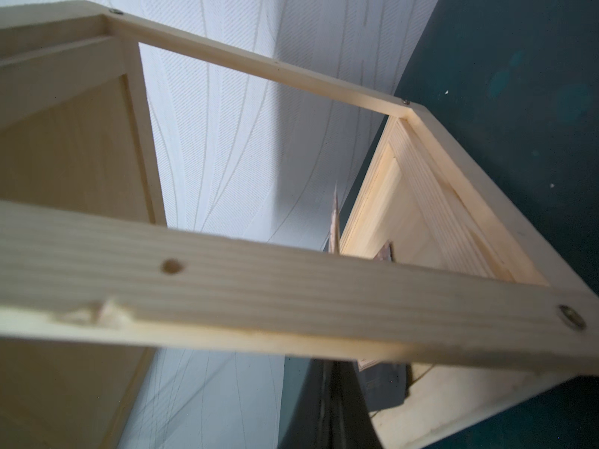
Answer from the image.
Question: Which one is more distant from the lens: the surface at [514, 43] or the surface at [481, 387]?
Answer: The surface at [514, 43].

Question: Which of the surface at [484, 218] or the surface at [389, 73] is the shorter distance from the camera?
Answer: The surface at [484, 218].

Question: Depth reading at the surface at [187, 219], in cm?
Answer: 48.0 centimetres.

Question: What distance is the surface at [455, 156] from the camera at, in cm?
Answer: 12.3 centimetres.

